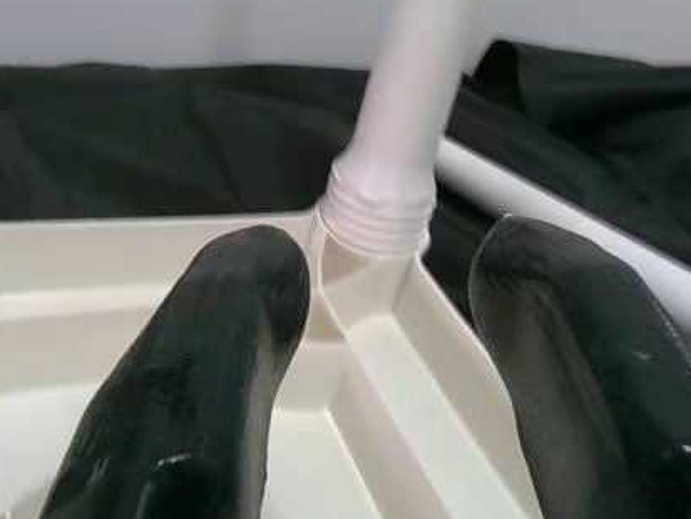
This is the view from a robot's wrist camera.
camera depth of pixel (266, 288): 0.082 m.
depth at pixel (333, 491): 0.213 m.
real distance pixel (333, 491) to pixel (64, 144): 0.236 m.
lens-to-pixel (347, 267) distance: 0.302 m.
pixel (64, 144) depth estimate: 0.349 m.
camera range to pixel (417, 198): 0.304 m.
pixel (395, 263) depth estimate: 0.292 m.
